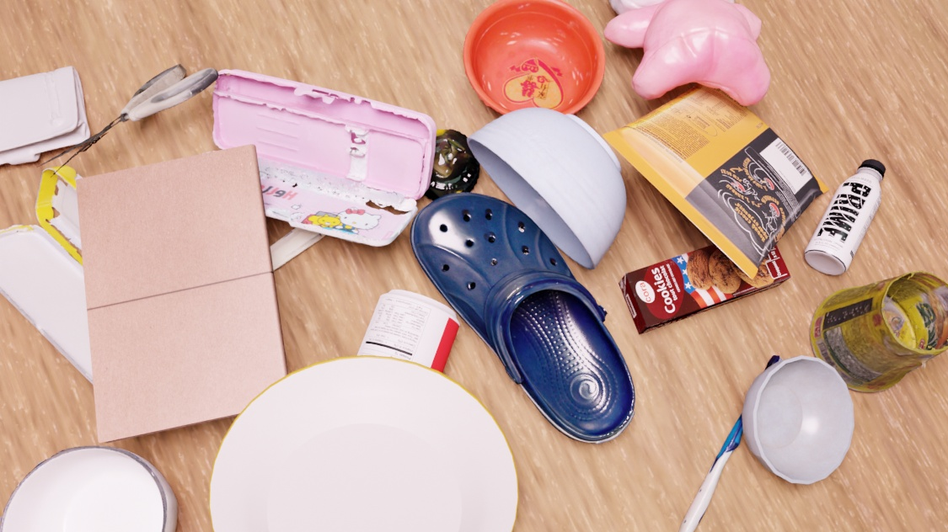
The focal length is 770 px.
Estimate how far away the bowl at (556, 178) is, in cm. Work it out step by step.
Edges: (487, 124), (609, 247)
True size ≈ 14.3 cm
Size in pixels = √((609 − 487)² + (247 − 124)²) = 173 px
Depth = focal length × true size ÷ size in pixels = 770 × 14.3 ÷ 173 = 63.6 cm
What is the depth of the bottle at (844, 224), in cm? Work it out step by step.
Edges: (876, 160), (819, 272)
True size ≈ 11.7 cm
Size in pixels = √((876 − 819)² + (272 − 160)²) = 126 px
Depth = focal length × true size ÷ size in pixels = 770 × 11.7 ÷ 126 = 71.5 cm
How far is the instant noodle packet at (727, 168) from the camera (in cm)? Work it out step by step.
Edges: (608, 133), (755, 273)
True size ≈ 17.8 cm
Size in pixels = √((755 − 608)² + (273 − 133)²) = 203 px
Depth = focal length × true size ÷ size in pixels = 770 × 17.8 ÷ 203 = 67.5 cm
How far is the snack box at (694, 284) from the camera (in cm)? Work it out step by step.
Edges: (626, 306), (780, 252)
True size ≈ 14.6 cm
Size in pixels = √((780 − 626)² + (306 − 252)²) = 163 px
Depth = focal length × true size ÷ size in pixels = 770 × 14.6 ÷ 163 = 69.0 cm
